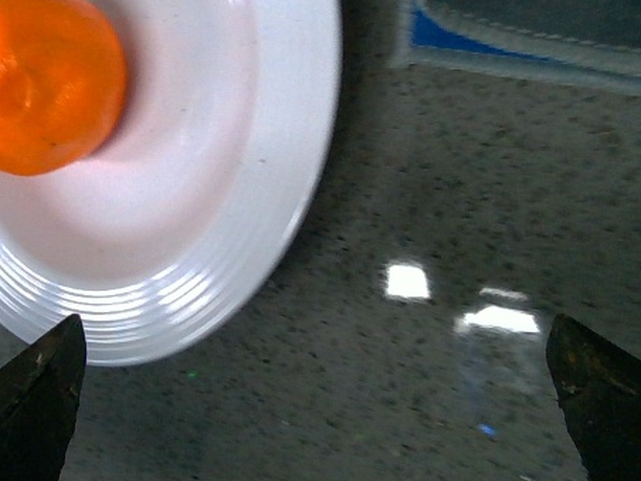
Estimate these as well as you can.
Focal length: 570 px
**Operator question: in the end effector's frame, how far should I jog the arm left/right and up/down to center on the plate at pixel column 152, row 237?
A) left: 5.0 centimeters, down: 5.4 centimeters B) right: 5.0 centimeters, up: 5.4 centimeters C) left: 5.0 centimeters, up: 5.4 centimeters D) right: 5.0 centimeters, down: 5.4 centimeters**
A) left: 5.0 centimeters, down: 5.4 centimeters

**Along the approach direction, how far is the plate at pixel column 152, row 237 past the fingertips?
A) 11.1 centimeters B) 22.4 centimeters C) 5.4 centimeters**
A) 11.1 centimeters

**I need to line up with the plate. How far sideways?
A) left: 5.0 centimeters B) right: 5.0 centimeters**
A) left: 5.0 centimeters

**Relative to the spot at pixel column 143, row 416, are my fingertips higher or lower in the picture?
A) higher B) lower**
A) higher

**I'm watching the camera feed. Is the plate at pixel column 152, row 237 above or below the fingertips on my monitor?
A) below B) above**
B) above

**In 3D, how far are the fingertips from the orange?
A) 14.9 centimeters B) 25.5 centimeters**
A) 14.9 centimeters

